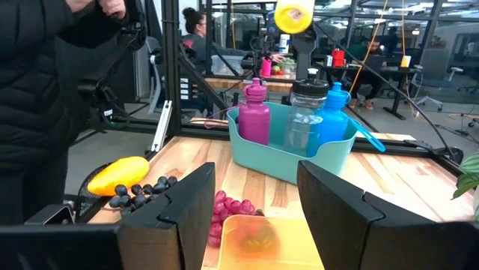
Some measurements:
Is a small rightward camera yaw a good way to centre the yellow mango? no
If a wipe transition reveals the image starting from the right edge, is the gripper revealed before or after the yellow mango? before
